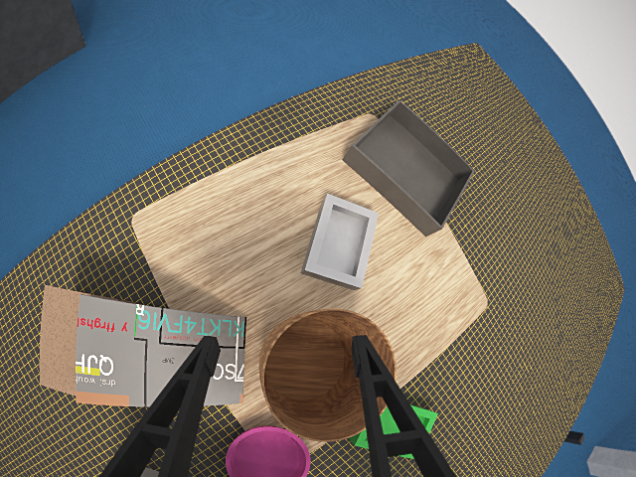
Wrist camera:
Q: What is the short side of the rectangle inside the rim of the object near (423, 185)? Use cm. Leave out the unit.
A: 10.3
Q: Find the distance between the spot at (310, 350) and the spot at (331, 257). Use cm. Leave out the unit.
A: 9.1
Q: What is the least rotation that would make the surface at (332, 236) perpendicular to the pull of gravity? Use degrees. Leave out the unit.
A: 0
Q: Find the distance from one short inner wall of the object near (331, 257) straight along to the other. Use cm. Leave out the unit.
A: 6.2
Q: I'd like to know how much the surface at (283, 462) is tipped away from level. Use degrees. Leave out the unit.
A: 0
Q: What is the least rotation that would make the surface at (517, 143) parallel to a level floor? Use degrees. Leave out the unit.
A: 0
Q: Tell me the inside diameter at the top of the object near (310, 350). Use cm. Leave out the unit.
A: 8.9
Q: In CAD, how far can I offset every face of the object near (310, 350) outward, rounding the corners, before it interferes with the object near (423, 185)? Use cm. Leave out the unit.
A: 14.7
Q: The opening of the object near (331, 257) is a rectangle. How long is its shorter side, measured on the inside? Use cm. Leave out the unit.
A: 3.9
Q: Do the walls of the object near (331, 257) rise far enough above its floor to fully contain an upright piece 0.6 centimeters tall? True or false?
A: True.
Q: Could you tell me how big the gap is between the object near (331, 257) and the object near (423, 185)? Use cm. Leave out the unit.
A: 3.3
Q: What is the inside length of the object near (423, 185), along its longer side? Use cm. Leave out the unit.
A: 12.6
